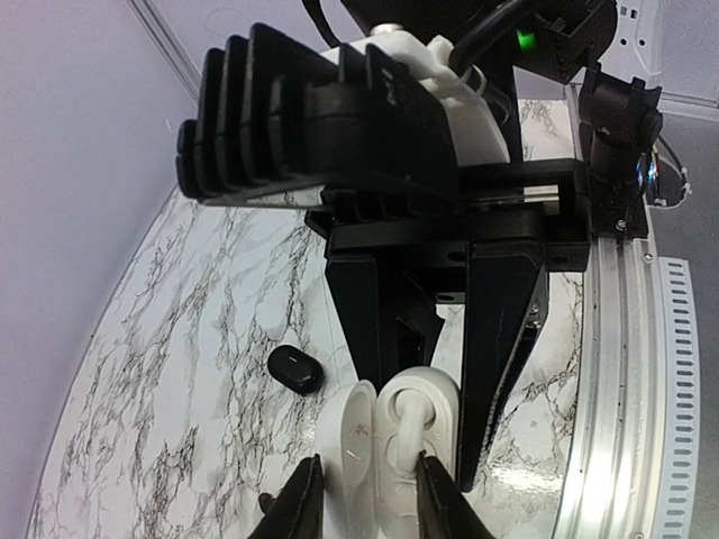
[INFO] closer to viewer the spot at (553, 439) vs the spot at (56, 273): The spot at (553, 439).
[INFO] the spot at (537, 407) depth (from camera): 0.295 m.
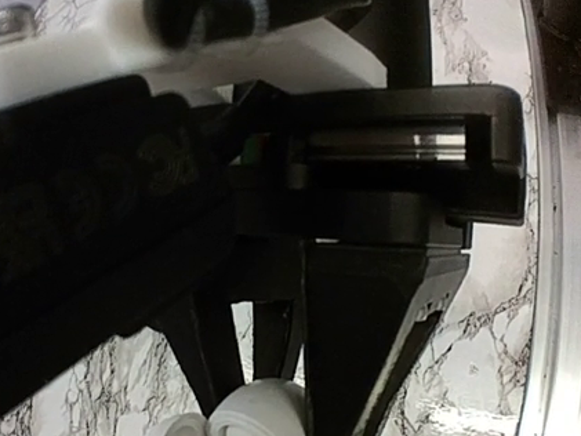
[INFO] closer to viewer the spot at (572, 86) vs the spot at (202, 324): The spot at (202, 324).
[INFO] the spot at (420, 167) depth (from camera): 0.079 m.
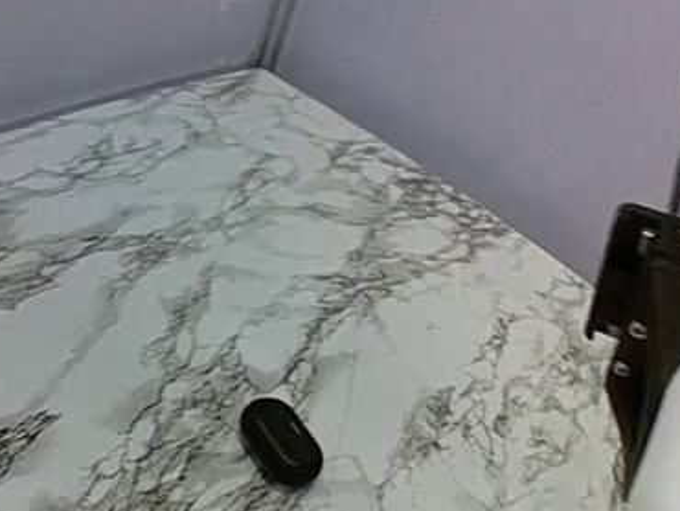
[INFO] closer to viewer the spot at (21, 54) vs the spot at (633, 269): The spot at (633, 269).
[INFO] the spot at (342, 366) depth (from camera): 0.477 m.
